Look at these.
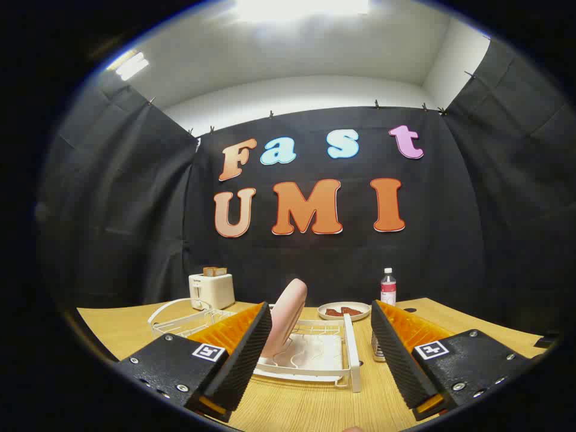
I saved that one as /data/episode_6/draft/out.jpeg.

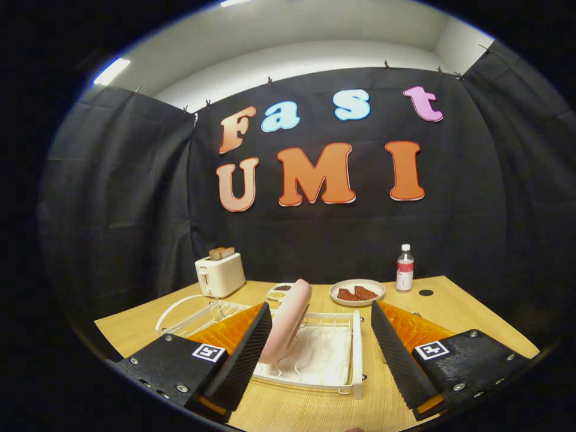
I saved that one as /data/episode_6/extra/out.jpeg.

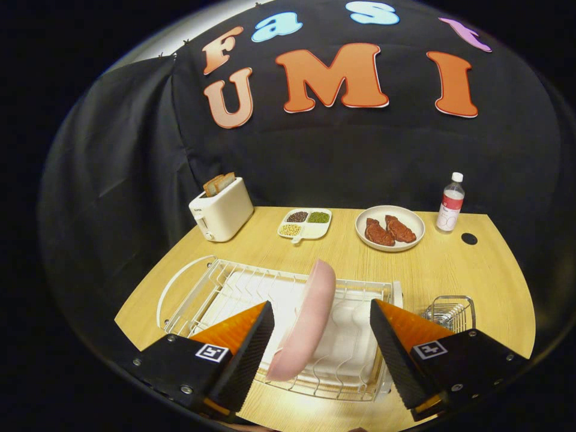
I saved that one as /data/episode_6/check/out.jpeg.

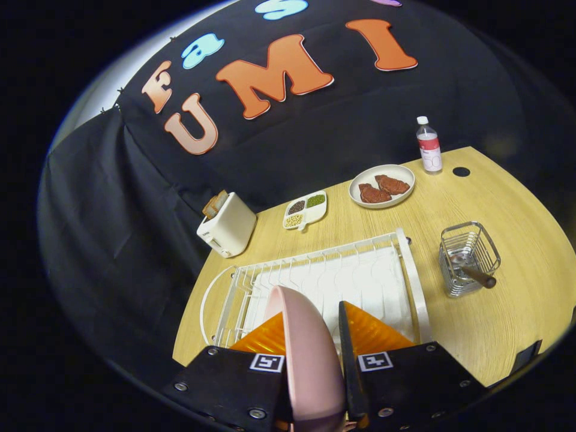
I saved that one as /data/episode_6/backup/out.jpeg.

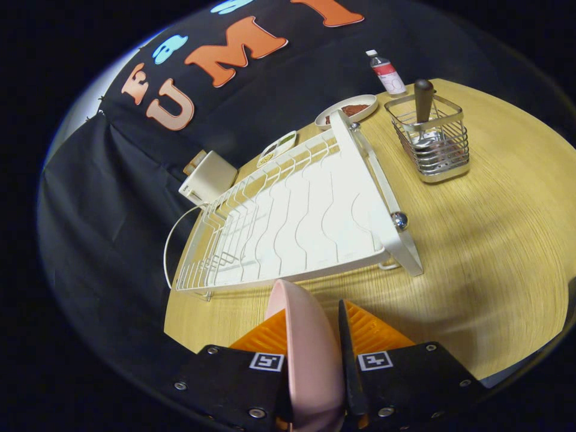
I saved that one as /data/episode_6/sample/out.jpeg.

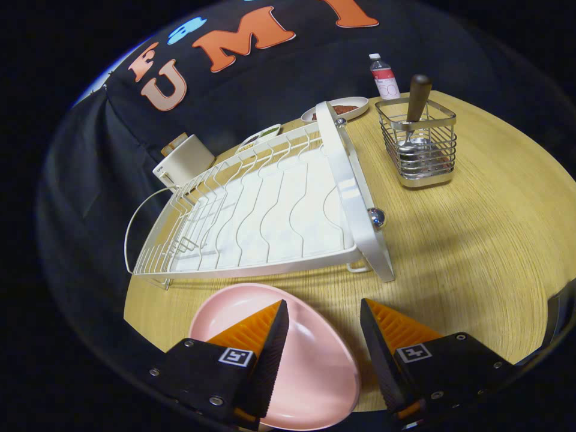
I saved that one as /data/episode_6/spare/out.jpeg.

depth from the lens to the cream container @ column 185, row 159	22 in.
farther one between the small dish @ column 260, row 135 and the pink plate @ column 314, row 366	The small dish.
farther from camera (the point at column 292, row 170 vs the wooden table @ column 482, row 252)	The point at column 292, row 170.
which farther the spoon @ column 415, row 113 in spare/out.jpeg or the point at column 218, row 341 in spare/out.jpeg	The spoon @ column 415, row 113 in spare/out.jpeg.
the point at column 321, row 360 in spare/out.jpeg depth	5 in.
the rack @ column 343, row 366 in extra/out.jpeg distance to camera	10 in.
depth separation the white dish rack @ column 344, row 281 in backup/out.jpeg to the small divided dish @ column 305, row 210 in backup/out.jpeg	11 in.
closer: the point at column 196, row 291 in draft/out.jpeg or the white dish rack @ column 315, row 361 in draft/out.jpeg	The white dish rack @ column 315, row 361 in draft/out.jpeg.
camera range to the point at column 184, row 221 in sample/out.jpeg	40 in.
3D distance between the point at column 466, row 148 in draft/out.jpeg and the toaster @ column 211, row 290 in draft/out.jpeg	61 in.
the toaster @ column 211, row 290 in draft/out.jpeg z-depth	25 in.
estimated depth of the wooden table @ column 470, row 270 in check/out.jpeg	11 in.
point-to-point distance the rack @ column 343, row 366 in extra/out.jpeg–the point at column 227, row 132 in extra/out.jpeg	51 in.
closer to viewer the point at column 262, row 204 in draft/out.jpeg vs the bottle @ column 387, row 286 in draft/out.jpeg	The bottle @ column 387, row 286 in draft/out.jpeg.
